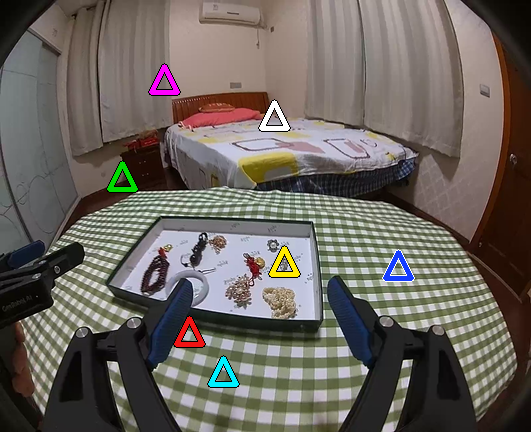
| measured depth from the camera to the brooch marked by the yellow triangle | 1 ft |
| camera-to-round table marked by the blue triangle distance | 1 ft |
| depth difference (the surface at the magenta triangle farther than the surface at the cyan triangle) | 5 ft |
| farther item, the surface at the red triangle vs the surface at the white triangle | The surface at the white triangle |
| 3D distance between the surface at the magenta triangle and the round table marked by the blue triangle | 9 ft |
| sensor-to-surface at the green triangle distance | 7 ft |
